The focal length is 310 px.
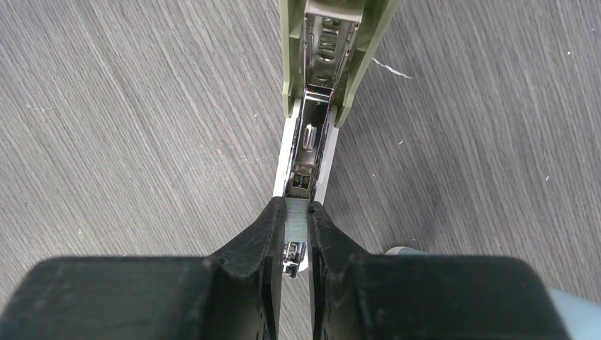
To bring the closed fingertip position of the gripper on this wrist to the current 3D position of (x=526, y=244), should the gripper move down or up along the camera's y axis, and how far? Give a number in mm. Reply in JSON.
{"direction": "down", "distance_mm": 28}

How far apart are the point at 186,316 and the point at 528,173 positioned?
206 mm

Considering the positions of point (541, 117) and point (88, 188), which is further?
point (88, 188)

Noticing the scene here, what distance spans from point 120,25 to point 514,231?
0.856ft

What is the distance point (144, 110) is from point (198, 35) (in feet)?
0.178

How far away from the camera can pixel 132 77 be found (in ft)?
0.579

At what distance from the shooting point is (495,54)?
0.165 metres

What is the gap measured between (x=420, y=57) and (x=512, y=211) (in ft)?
0.353

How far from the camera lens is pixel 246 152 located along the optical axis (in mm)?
182

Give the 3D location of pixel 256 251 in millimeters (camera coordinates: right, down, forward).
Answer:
(-12, 22, 83)

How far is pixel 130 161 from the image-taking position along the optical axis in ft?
0.613

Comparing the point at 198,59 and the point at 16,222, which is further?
the point at 16,222

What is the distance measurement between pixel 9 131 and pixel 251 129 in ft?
0.492

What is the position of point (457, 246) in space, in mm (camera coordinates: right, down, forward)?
(96, 47, 188)

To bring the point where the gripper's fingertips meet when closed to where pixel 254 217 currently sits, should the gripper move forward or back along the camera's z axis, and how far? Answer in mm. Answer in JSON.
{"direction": "forward", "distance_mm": 41}

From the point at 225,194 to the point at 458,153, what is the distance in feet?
0.462

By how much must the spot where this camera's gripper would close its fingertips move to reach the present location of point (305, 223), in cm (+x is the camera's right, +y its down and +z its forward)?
(0.5, 0.9, 0.4)

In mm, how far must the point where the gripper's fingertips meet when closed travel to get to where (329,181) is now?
41

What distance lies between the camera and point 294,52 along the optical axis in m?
0.106

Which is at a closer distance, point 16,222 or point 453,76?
point 453,76

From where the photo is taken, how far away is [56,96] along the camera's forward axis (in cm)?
18.1

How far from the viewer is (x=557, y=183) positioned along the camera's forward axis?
178mm

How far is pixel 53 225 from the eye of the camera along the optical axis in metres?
0.198

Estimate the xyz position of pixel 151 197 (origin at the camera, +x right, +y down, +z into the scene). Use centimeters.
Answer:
(-9.4, 1.6, 19.1)

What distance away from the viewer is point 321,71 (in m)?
0.120

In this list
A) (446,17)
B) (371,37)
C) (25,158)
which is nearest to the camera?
(371,37)

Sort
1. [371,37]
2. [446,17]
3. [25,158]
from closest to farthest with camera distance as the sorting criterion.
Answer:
[371,37] → [446,17] → [25,158]
